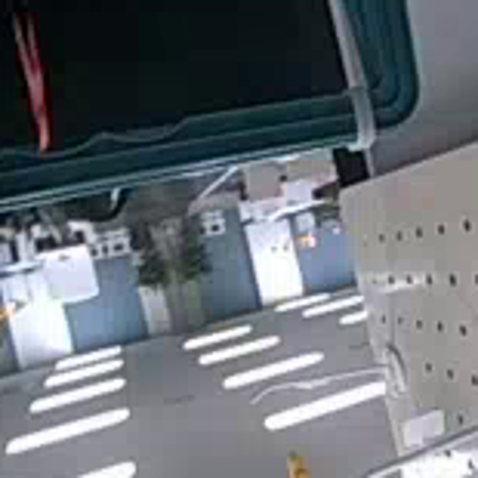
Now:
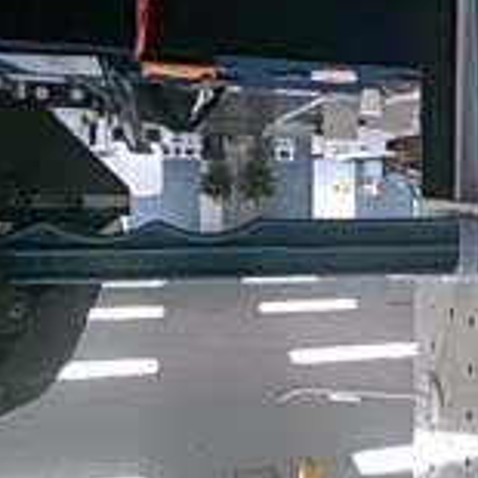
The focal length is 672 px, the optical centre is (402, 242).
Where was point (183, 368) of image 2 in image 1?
[162, 462]
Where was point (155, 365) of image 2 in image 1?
[131, 468]
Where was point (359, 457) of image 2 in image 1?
out of view
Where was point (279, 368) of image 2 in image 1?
[258, 437]
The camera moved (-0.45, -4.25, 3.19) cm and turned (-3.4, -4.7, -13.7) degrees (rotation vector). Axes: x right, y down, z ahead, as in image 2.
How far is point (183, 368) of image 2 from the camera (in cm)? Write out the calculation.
In image 1: (162, 462)
Lens distortion: small
With the camera's turn undone = (162, 462) rotated by (3.4, 4.7, 13.7) degrees = (187, 360)
Shift in y = 360 - 368 = -8 px, too small to triangulate
Depth ~ 423.1 cm
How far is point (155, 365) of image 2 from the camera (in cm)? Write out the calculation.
In image 1: (131, 468)
Lens distortion: small
With the camera's turn undone = (131, 468) rotated by (3.4, 4.7, 13.7) degrees = (158, 358)
Shift in y = 358 - 365 = -7 px, too small to triangulate
Depth ~ 421.8 cm
